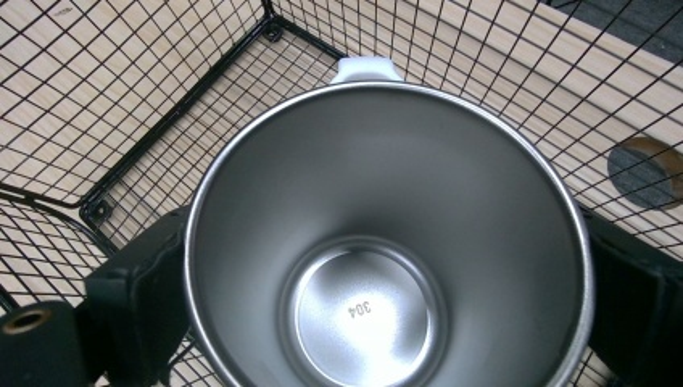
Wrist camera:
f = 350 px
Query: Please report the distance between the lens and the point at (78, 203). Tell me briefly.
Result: Depth: 0.236 metres.
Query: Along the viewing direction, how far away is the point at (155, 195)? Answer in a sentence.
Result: It's about 0.242 metres away.
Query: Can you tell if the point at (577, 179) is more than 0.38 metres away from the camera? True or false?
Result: false
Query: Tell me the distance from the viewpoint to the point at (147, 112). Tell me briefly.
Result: Close to 0.261 metres.
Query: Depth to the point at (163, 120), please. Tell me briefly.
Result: Maybe 0.257 metres.
